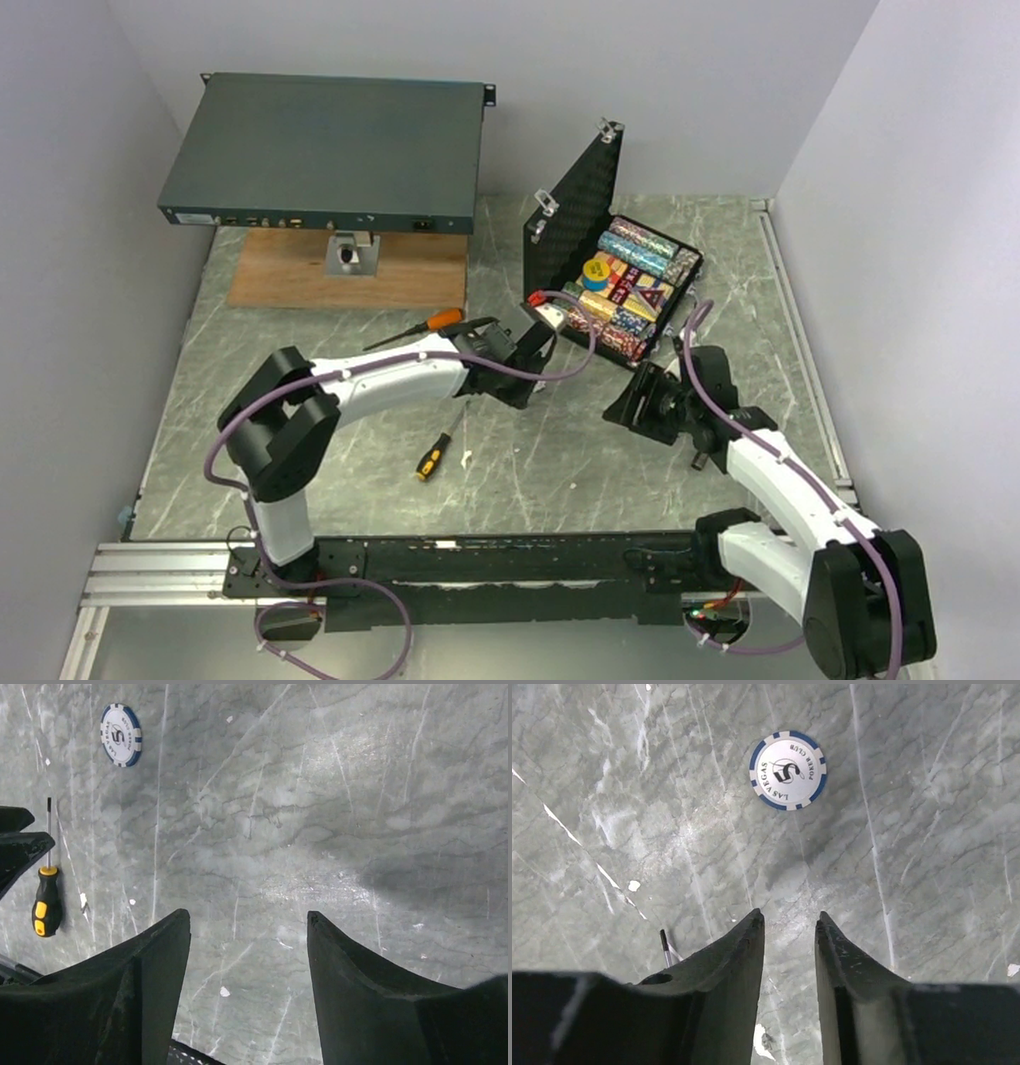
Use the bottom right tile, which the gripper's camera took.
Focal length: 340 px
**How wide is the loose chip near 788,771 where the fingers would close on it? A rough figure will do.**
about 4 cm

